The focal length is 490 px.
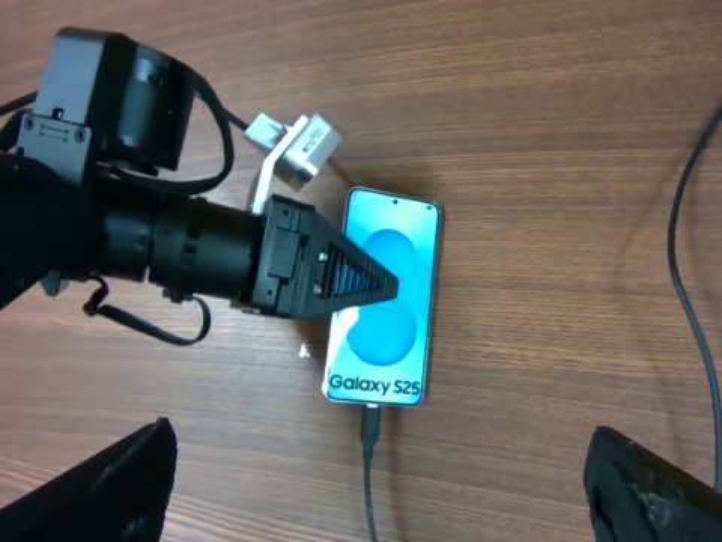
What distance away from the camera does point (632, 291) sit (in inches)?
12.18

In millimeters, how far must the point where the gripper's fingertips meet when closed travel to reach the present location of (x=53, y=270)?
203

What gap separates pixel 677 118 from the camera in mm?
320

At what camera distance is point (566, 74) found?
35.0 cm

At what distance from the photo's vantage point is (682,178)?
1.016 feet

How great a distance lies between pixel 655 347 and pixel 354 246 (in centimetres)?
20.0

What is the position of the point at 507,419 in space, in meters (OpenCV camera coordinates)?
(0.098, 0.099, 0.321)

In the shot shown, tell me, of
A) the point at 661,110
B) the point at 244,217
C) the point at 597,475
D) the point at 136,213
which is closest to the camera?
the point at 597,475

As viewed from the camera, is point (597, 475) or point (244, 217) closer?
point (597, 475)

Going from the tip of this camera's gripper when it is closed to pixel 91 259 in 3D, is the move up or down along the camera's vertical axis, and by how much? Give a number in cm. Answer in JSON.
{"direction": "up", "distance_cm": 4.0}

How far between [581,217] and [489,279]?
7.5 cm

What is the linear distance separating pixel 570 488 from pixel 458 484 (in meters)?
0.071

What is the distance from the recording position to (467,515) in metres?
0.319

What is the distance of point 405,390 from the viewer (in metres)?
0.330

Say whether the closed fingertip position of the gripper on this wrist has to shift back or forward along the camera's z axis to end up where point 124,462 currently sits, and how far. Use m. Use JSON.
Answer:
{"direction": "back", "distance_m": 0.017}

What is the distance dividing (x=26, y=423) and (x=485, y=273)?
43.4 centimetres

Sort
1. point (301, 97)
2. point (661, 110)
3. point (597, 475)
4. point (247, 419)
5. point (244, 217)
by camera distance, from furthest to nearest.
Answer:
point (301, 97) → point (247, 419) → point (661, 110) → point (244, 217) → point (597, 475)

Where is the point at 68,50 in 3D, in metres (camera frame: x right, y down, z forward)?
(-0.143, -0.108, 0.242)

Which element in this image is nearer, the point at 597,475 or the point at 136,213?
the point at 597,475

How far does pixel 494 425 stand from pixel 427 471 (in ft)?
0.183

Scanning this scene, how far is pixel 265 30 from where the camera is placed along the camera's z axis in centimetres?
45.2

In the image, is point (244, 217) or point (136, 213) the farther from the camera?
point (244, 217)

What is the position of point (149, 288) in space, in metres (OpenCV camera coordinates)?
(-0.187, 0.015, 0.438)

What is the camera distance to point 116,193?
0.262 m

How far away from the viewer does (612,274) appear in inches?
12.41

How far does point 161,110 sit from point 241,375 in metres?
0.214

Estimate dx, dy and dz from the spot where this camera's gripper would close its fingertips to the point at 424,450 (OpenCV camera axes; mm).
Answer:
(41, 89, 240)
